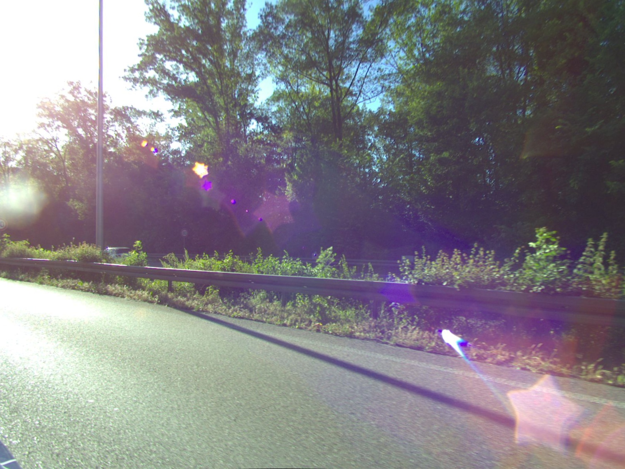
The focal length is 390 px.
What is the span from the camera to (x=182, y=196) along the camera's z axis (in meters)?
35.0

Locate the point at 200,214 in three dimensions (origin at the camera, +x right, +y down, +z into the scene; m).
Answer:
(-12.19, -2.13, 41.71)

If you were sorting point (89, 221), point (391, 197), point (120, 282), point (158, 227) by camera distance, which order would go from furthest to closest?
point (89, 221), point (158, 227), point (391, 197), point (120, 282)

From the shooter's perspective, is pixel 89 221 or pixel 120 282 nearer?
pixel 120 282

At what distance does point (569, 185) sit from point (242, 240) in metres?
22.9

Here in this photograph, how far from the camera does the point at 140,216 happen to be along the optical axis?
39743 mm

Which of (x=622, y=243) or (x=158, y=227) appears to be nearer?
(x=622, y=243)

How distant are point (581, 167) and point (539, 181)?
5.76 ft

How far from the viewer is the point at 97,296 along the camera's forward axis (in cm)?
1044

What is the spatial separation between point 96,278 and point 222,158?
2843 cm

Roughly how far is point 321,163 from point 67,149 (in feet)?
156

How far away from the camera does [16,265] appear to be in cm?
1586

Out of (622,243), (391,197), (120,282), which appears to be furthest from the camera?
(391,197)

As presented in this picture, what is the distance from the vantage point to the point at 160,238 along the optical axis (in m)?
38.0

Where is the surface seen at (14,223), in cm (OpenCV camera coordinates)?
(-4509, -158, 5610)

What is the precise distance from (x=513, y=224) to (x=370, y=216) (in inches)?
324

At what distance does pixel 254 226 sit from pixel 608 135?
22519mm

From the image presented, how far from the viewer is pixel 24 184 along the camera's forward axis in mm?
73124

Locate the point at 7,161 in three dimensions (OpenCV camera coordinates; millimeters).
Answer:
(-58475, -13653, 70803)

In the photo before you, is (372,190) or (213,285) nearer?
(213,285)

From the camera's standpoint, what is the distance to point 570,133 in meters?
18.4

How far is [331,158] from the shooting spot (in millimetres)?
28225

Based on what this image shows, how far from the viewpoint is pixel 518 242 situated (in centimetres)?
2060
